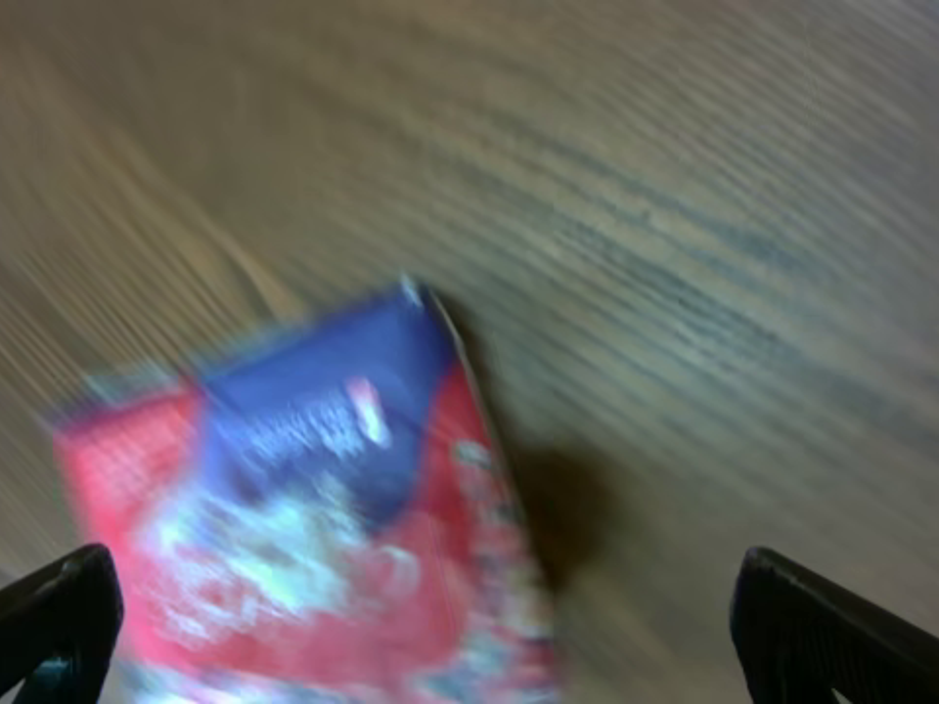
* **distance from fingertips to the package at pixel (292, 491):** 90 mm
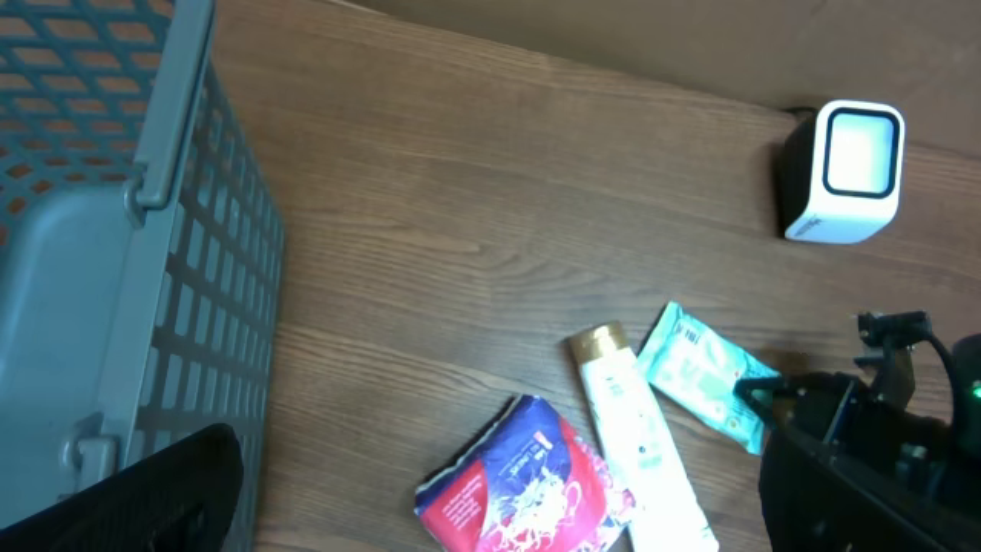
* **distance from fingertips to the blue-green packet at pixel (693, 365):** 409 mm
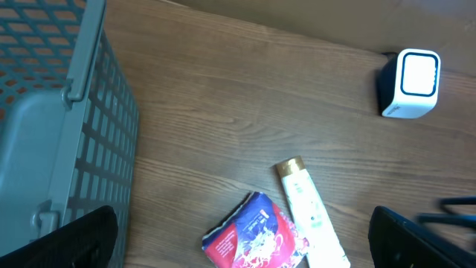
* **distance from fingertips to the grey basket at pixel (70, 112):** 192 mm
